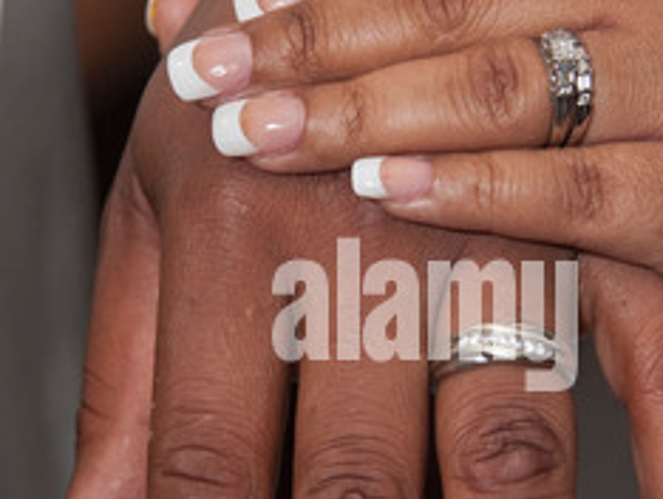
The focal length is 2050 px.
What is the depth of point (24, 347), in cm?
41.8
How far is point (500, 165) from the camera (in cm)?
33.1
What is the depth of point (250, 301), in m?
0.336
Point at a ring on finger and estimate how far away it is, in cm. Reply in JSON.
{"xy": [568, 83], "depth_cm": 33.2}
